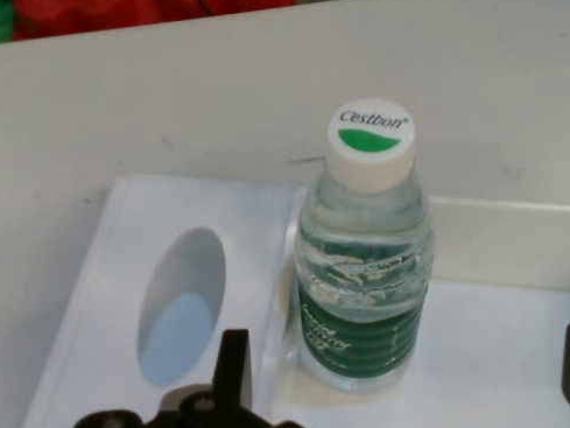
how far away is point (47, 153) from the camera in this shot
In cm, please. 51.8 centimeters.
What's the z-distance of point (416, 281) from the camera in cm? 29.6 centimeters.
depth of point (382, 30)
In cm, please. 56.5 centimeters.
Give me the range from the camera to point (162, 356). In cm, please. 41.0 centimeters.
If I drew a straight line from point (47, 153) to point (162, 356), how long would it be in cm? 19.7 centimeters.
